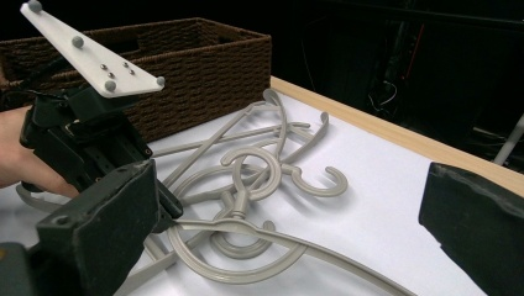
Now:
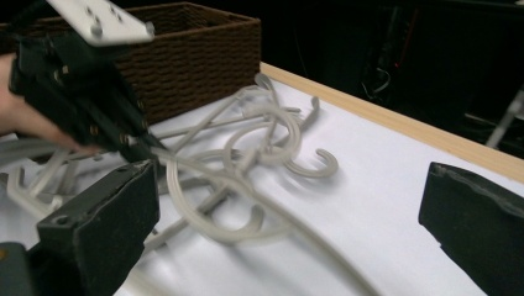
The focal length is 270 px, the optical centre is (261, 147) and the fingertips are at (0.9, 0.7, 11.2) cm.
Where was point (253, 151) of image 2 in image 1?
[263, 167]
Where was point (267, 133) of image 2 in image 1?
[276, 150]
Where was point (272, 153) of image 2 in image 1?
[281, 170]
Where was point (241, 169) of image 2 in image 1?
[251, 186]
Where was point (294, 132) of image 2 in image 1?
[303, 148]
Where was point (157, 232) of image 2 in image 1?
[168, 252]
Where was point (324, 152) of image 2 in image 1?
[334, 170]
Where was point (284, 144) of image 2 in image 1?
[294, 161]
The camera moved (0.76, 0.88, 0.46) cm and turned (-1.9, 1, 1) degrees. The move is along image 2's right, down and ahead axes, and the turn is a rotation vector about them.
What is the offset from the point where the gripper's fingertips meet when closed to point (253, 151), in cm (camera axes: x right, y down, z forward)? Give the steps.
Same point in image 1: (263, 167)
Lens distortion: small
With the camera's turn undone = (263, 167) rotated by (1.9, -1, -1) degrees = (259, 158)
Parallax in y = 158 - 151 = 7 px, too small to triangulate
Depth ≈ 33.7 cm
Right of the camera = (x - centre x) · depth / focal length = (253 - 261) · 33.7 / 270 = -1.0 cm
Down from the camera = (y - centre y) · depth / focal length = (151 - 147) · 33.7 / 270 = 0.5 cm
From the fingertips = (right, down, depth) - fingertips = (-1.0, 0.5, 33.7) - (0.9, 0.7, 11.2) = (-1.9, -0.2, 22.5) cm
Is that point where the fingertips would close? no
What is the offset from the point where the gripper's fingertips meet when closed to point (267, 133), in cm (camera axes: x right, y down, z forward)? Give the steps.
Same point in image 1: (276, 150)
Lens distortion: small
With the camera's turn undone = (276, 150) rotated by (1.9, -1, -1) degrees = (271, 141)
Parallax in y = 141 - 133 = 8 px, too small to triangulate
Depth ≈ 36.7 cm
Right of the camera = (x - centre x) · depth / focal length = (267 - 261) · 36.7 / 270 = 0.8 cm
Down from the camera = (y - centre y) · depth / focal length = (133 - 147) · 36.7 / 270 = -1.9 cm
From the fingertips = (right, down, depth) - fingertips = (0.8, -1.9, 36.7) - (0.9, 0.7, 11.2) = (-0.1, -2.6, 25.5) cm
Is that point where the fingertips would close? no
